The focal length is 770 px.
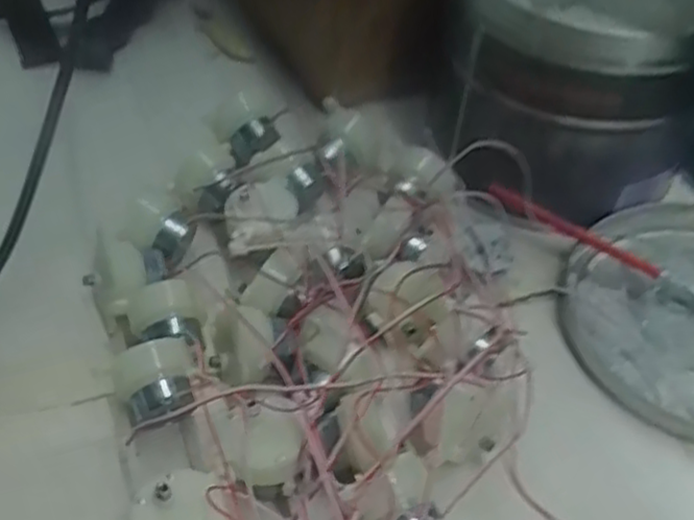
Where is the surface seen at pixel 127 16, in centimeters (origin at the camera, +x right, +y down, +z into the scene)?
(-14.9, -16.3, 53.5)

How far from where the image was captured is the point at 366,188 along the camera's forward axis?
15.10 inches

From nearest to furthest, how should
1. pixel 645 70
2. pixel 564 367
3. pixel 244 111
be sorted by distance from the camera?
pixel 564 367, pixel 645 70, pixel 244 111

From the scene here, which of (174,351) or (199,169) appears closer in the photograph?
(174,351)

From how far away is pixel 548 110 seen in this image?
365mm

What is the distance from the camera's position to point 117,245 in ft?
1.06

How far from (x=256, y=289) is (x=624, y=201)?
18.6 centimetres

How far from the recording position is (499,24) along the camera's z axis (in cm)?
34.9

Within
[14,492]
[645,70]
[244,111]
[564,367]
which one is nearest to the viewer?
[14,492]

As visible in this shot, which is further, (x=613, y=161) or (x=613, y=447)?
(x=613, y=161)

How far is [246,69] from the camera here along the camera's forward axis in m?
0.48

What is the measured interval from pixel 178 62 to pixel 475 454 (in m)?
0.30

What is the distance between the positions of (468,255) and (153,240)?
0.14 m

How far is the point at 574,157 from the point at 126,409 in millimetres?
229

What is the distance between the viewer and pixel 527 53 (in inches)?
13.97

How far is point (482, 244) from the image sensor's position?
1.107 feet

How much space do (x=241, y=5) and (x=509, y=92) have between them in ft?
0.63

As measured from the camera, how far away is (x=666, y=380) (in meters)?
0.33

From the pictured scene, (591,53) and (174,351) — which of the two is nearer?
(174,351)

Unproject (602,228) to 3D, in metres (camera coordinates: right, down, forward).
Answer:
(0.120, -0.014, 0.382)

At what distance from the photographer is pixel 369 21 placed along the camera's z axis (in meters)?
0.43

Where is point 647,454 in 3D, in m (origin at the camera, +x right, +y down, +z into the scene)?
(0.116, 0.076, 0.302)

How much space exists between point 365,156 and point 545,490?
192 mm
